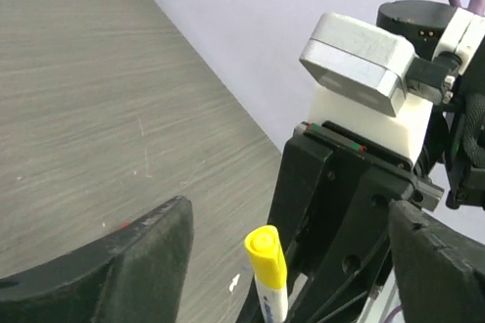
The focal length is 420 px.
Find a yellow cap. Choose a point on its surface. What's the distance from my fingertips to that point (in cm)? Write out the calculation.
Where the fingertips would meet: at (289, 209), depth ≈ 14.9 cm
Yellow cap: at (264, 248), depth ≈ 14.3 cm
Ahead = object depth − fingertip depth = 14.3 − 14.9 = -0.6 cm
Right of the fingertips ≈ -0.9 cm
Down from the fingertips ≈ 1.3 cm
Straight-line distance = √(ahead² + right² + down²) = √((-0.6)² + (-0.9)² + 1.3²) = 1.7 cm
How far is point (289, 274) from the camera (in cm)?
21.7
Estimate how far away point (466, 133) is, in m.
0.258
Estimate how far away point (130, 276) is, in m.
0.093
